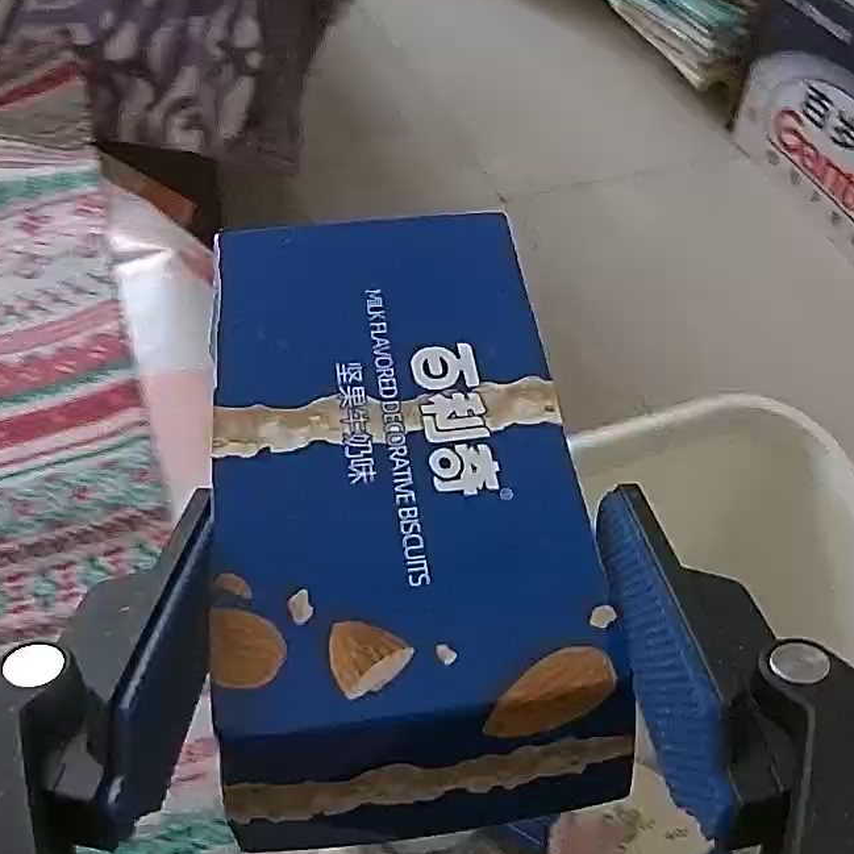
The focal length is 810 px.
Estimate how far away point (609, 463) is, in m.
0.294
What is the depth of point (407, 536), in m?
0.109
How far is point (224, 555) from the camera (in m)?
0.107
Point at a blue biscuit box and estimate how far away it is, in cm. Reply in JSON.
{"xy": [416, 640], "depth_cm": 9.9}
